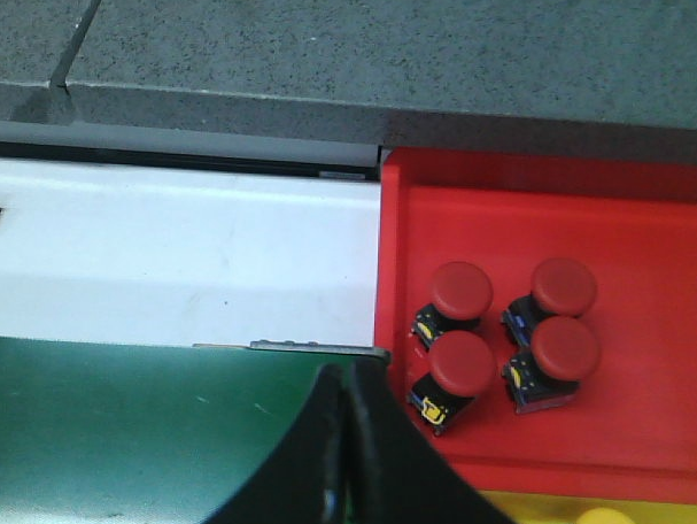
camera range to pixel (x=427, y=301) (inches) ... 16.1
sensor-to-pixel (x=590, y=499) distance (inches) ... 12.6
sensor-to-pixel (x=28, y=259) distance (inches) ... 16.7
